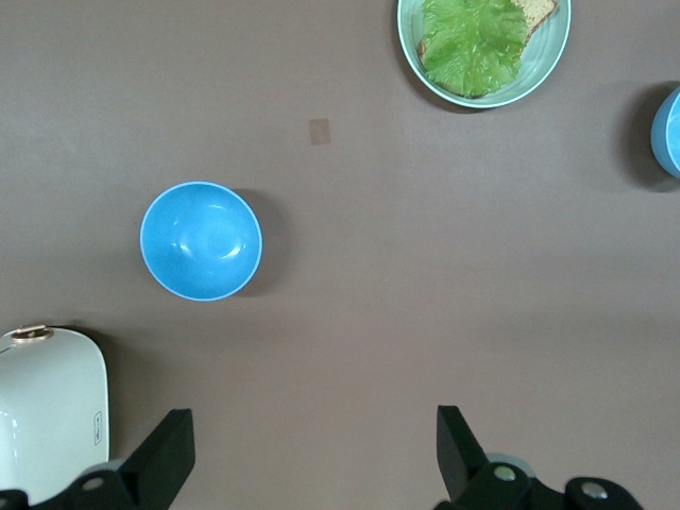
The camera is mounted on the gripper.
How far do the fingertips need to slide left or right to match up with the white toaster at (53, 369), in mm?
Left 301 mm.

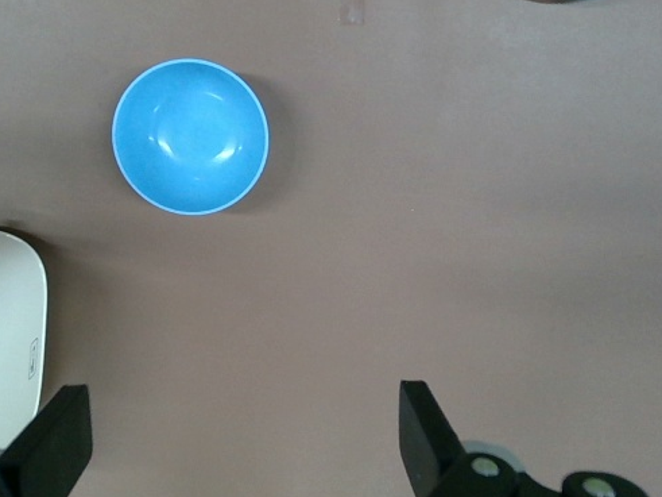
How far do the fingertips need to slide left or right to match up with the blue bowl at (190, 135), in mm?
Left 75 mm.

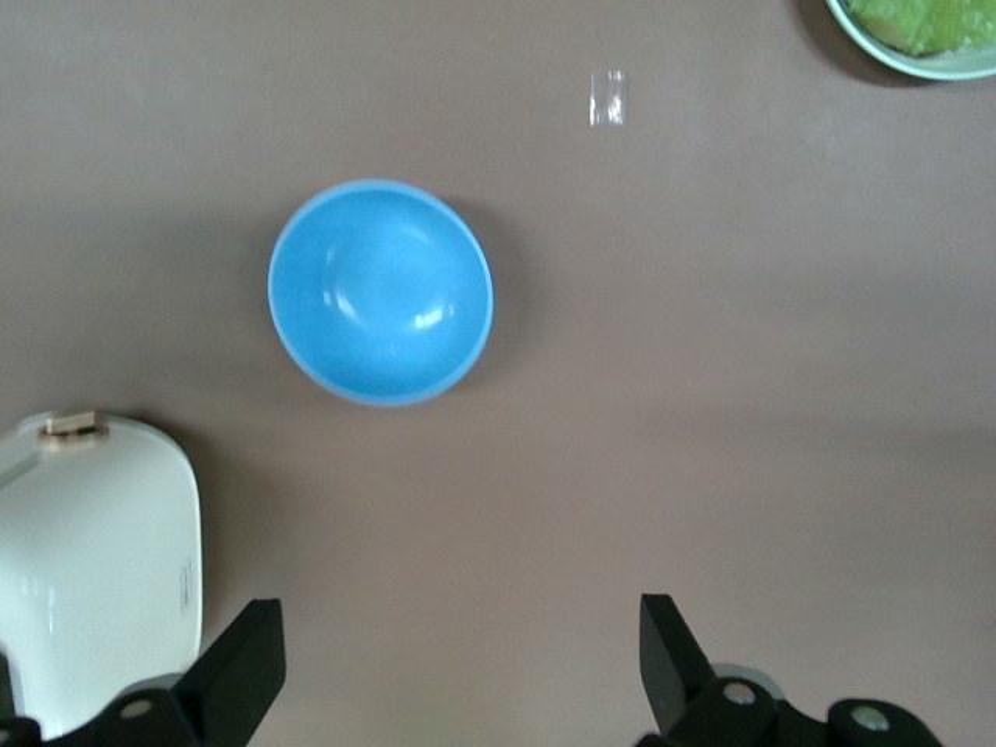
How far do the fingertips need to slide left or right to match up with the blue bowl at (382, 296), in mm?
Left 72 mm.

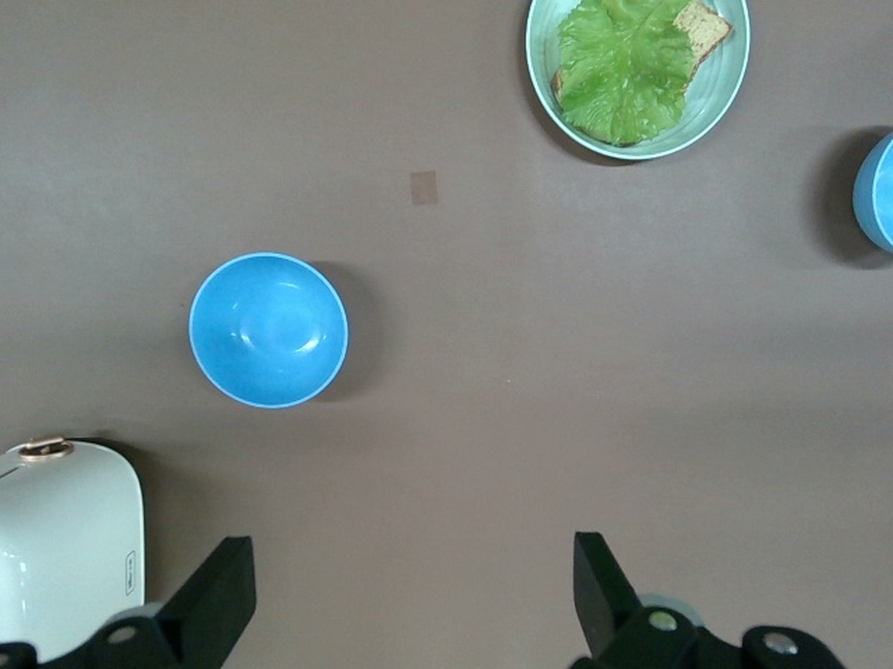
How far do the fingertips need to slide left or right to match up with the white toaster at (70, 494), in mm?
Left 302 mm.

